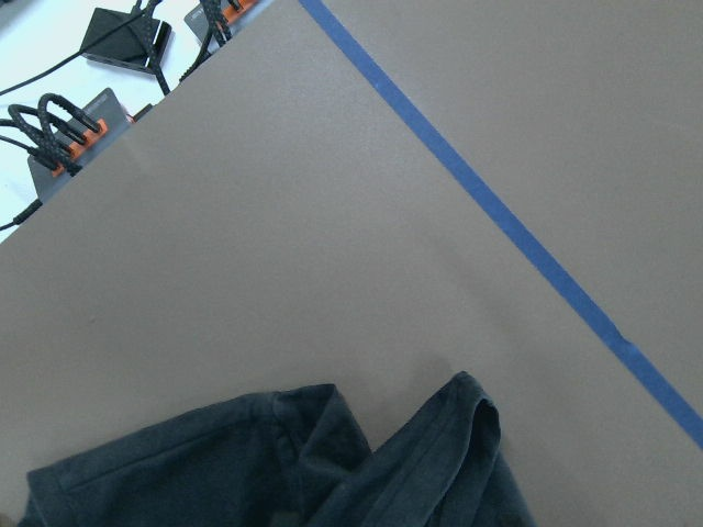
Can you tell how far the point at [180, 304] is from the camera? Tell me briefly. 29.0 cm from the camera.
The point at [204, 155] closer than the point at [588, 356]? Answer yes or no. No
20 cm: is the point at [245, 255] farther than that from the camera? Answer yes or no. Yes
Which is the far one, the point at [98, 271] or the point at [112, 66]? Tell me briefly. The farther one is the point at [112, 66].
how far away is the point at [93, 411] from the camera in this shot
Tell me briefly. About 28.8 cm from the camera.
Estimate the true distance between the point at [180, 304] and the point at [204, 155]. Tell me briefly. About 8.9 cm.
